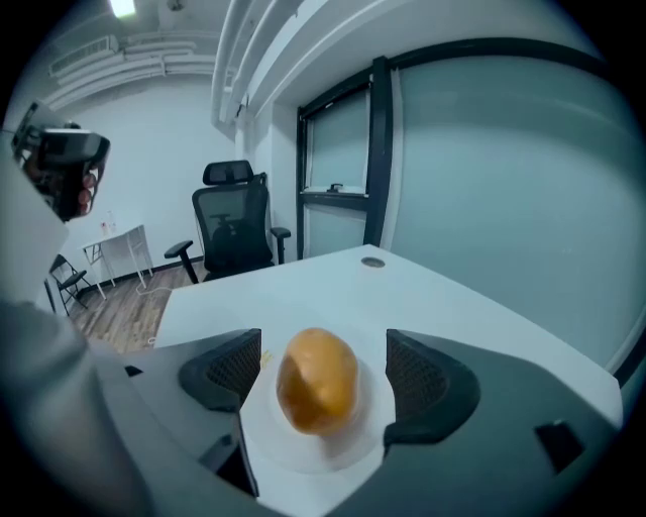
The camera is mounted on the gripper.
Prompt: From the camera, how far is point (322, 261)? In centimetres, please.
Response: 43.4 centimetres

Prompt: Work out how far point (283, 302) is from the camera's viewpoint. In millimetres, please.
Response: 272 millimetres

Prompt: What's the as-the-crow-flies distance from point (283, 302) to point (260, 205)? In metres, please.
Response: 0.959 metres

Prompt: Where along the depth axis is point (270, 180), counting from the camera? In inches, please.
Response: 54.5 inches

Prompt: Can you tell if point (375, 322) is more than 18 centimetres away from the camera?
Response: yes

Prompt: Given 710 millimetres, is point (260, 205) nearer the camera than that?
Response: no

